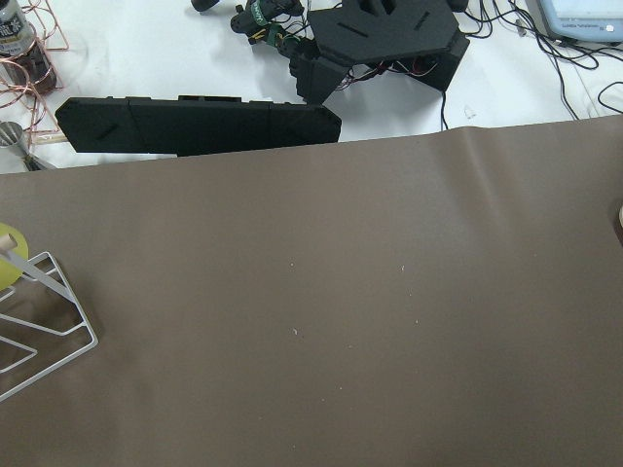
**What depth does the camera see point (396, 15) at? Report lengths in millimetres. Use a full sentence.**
The camera sees point (396, 15) at a depth of 741 mm.

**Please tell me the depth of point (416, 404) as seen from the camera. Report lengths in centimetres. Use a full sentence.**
The camera is separated from point (416, 404) by 53.5 cm.

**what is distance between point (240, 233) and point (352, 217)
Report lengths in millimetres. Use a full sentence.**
Between point (240, 233) and point (352, 217), the distance is 153 mm.

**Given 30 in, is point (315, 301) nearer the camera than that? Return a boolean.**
True

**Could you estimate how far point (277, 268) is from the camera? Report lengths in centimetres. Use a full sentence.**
Looking through the camera, point (277, 268) is about 58.1 cm away.

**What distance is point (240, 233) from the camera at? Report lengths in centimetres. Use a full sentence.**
The camera is separated from point (240, 233) by 59.2 cm.

